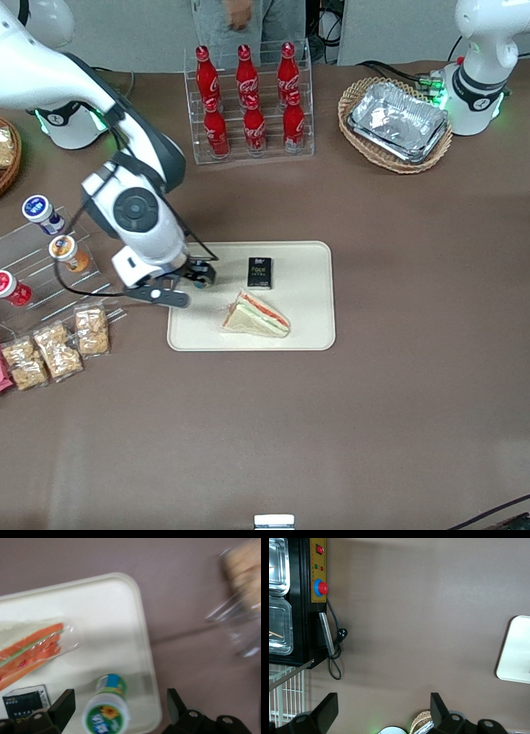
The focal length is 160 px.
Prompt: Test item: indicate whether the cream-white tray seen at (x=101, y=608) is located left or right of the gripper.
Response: left

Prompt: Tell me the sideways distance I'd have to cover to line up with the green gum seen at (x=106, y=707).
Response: left: 0.020 m

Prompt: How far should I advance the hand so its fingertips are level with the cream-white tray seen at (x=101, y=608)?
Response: 0.099 m

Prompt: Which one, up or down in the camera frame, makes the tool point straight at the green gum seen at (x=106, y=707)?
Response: down

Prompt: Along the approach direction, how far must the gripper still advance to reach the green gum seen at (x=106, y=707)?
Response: 0.022 m

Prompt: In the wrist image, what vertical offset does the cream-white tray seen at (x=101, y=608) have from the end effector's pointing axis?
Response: up: 0.085 m

